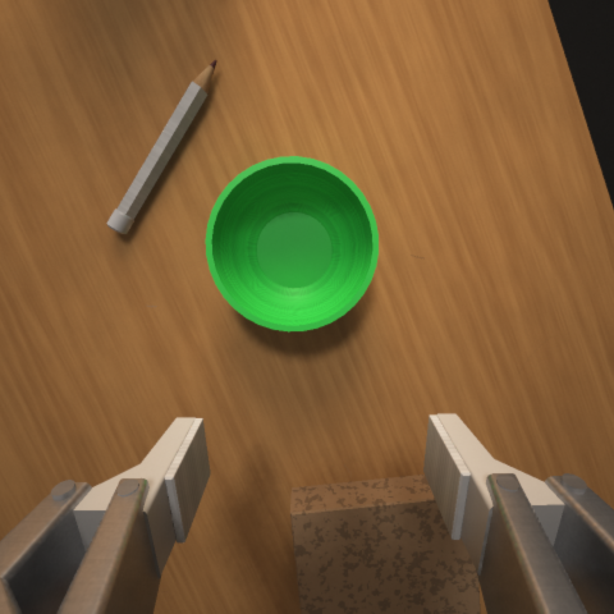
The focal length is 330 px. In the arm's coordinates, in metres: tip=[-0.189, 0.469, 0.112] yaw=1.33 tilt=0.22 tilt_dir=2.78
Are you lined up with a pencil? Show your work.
Pencil: at (161, 151)
Going straight down, the gripper lands at: (310, 370)
Gap right in the picture ≈ -0.076 m
Gap up in the picture ≈ 0.121 m
Picture right, in the arm's axes = (cos(yaw), sin(yaw)) = (cos(1.33), sin(1.33)) = (0.238, 0.971)
Picture up, in the arm's axes = (-sin(yaw), cos(yaw)) = (-0.971, 0.238)
Move = gap right · picture right + gap up · picture up = -0.076 · (0.238, 0.971) + 0.121 · (-0.971, 0.238) = (-0.136, -0.045) m
Goal = tip + move = (-0.189, 0.469) + (-0.136, -0.045) = (-0.325, 0.424) m
Length of the move = √((-0.136)² + (-0.045)²) = 0.143 m
Lined up (within 0.02 m)? 0.143 ≥ 0.02, so no
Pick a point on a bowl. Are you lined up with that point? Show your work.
Bowl: at (292, 243)
Going straight down, the gripper lands at: (310, 370)
Gap right in the picture ≈ -0.010 m
Gap up in the picture ≈ 0.074 m
Picture right, in the arm's axes = (cos(yaw), sin(yaw)) = (cos(1.33), sin(1.33)) = (0.238, 0.971)
Picture up, in the arm's axes = (-sin(yaw), cos(yaw)) = (-0.971, 0.238)
Move = gap right · picture right + gap up · picture up = -0.010 · (0.238, 0.971) + 0.074 · (-0.971, 0.238) = (-0.074, 0.008) m
Goal = tip + move = (-0.189, 0.469) + (-0.074, 0.008) = (-0.263, 0.477) m
Length of the move = √((-0.074)² + 0.008²) = 0.074 m
Lined up (within 0.02 m)? 0.074 ≥ 0.02, so no
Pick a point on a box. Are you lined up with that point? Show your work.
Box: at (379, 550)
Going straight down, the gripper lands at: (310, 370)
Gap right in the picture ≈ 0.036 m
Gap up in the picture ≈ -0.094 m
Picture right, in the arm's axes = (cos(yaw), sin(yaw)) = (cos(1.33), sin(1.33)) = (0.238, 0.971)
Picture up, in the arm's axes = (-sin(yaw), cos(yaw)) = (-0.971, 0.238)
Move = gap right · picture right + gap up · picture up = 0.036 · (0.238, 0.971) + (-0.094) · (-0.971, 0.238) = (0.100, 0.013) m
Goal = tip + move = (-0.189, 0.469) + (0.100, 0.013) = (-0.089, 0.482) m
Length of the move = √(0.100² + 0.013²) = 0.101 m
Lined up (within 0.02 m)? 0.101 ≥ 0.02, so no
